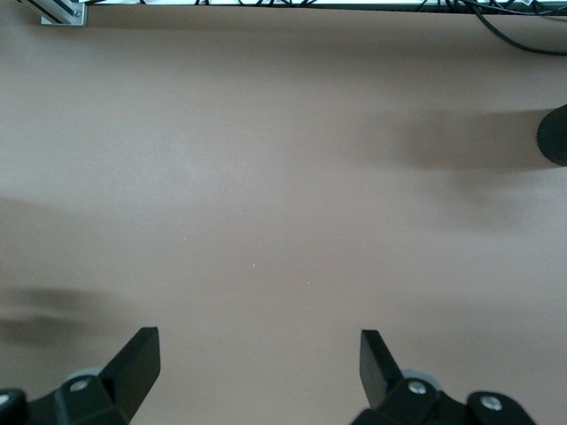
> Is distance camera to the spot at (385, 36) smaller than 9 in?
No.
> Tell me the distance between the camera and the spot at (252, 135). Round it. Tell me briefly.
Close to 23 in.
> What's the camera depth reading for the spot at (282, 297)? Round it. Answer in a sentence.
The camera is 23 in from the spot at (282, 297).
